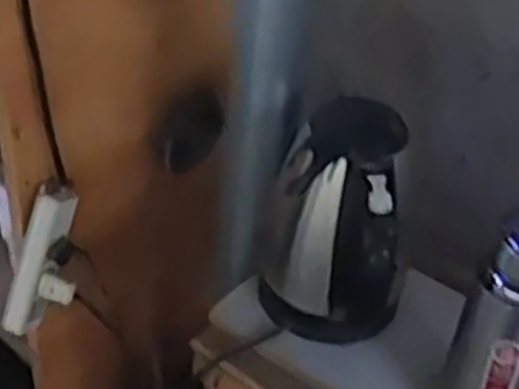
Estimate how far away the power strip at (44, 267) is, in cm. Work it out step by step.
Edge pixels: (63, 184), (24, 335)
Real size ≈ 18.6 cm
Size in the image = √((63 - 24)² + (335 - 184)²) = 156 px
Focal length ≈ 850 px
Depth = focal length · real size / size in the image = 850 · 18.6 / 156 = 101.3 cm
